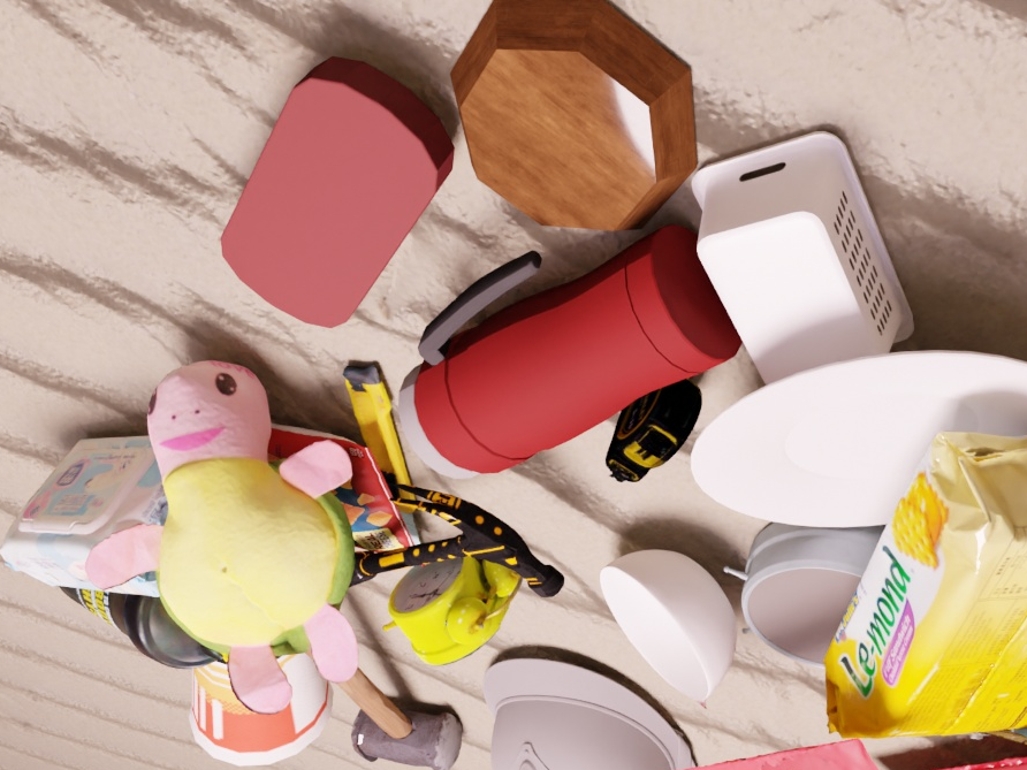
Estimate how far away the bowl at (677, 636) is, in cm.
74.0
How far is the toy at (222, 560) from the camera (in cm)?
69.8
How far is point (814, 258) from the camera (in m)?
0.507
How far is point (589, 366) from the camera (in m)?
0.543
